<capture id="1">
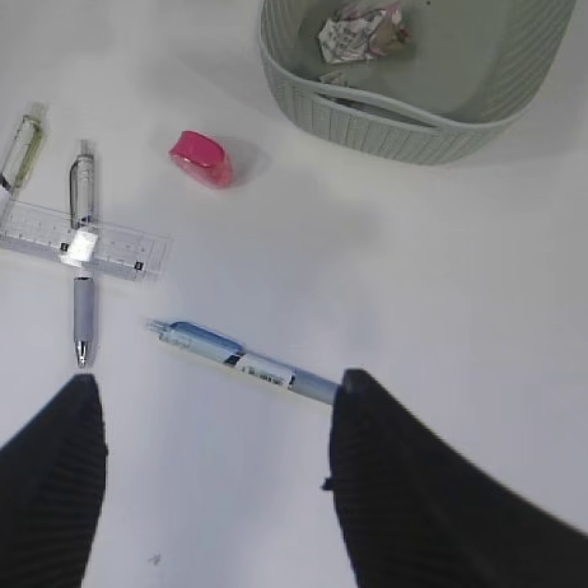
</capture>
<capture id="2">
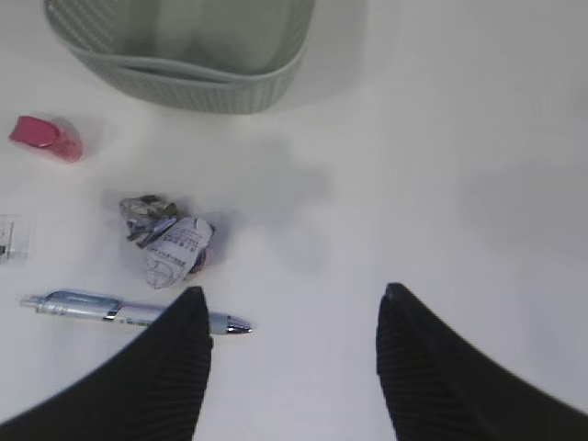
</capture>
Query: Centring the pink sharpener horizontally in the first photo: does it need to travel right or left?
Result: Right
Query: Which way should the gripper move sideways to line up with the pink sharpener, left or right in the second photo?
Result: Left
